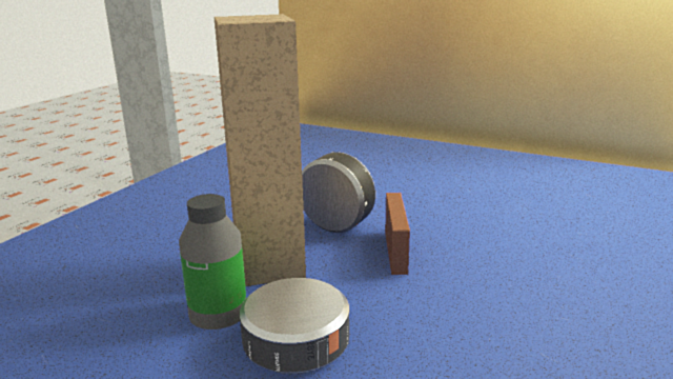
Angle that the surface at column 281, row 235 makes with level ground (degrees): 90
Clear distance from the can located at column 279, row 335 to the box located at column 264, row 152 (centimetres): 4.9
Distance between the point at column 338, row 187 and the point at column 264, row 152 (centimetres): 13.5
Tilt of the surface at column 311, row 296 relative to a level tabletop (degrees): 0
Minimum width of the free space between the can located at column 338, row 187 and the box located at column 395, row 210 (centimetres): 1.1
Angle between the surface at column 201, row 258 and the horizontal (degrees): 90
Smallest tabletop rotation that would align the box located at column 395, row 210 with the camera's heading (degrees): 1
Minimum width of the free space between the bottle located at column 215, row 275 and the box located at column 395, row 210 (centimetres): 14.0
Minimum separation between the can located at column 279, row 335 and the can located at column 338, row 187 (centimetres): 13.6
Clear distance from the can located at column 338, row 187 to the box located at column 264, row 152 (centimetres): 4.9
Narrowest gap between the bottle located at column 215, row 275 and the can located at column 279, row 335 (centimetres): 1.4
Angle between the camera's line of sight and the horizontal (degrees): 22
